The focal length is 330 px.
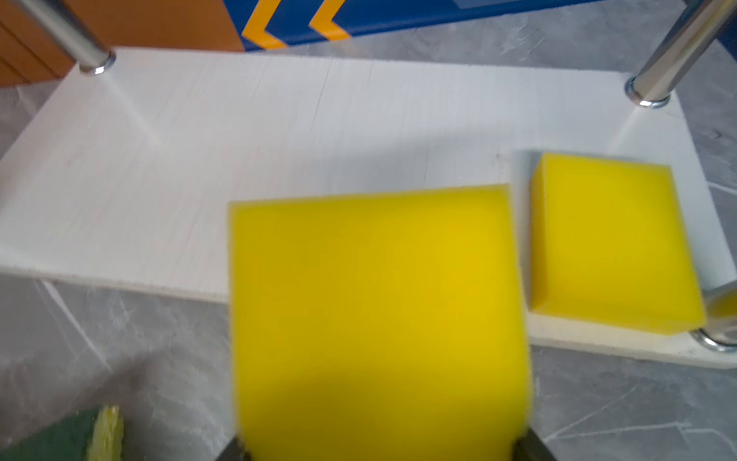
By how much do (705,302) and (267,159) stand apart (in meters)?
0.271

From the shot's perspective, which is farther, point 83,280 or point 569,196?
point 83,280

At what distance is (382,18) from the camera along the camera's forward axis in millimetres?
404

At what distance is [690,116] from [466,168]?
0.863 feet

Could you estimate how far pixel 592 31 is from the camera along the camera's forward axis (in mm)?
355

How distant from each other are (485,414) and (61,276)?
0.267 m

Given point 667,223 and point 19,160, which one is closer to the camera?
point 667,223

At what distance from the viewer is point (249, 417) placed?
75mm

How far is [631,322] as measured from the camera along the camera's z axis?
155 mm

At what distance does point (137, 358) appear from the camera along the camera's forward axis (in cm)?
25.8

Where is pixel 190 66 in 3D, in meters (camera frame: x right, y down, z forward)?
(-0.153, -0.134, 0.294)

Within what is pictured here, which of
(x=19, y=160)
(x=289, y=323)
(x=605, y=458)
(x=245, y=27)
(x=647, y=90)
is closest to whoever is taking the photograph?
(x=289, y=323)

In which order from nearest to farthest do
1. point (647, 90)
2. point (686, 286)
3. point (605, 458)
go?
point (686, 286) → point (605, 458) → point (647, 90)

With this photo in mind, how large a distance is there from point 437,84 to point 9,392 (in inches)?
15.11

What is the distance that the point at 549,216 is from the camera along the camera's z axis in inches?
6.65

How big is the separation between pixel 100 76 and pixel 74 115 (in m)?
0.042

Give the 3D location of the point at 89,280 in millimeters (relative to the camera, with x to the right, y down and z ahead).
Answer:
(-176, 30, 221)

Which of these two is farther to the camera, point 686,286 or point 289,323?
point 686,286

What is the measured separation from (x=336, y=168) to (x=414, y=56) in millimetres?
213

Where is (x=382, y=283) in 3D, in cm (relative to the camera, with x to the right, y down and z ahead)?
(0.4, 1.2, 7.7)

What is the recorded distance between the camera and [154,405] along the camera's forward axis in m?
0.242

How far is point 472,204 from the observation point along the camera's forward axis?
0.261 ft

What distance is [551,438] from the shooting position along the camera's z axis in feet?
0.667
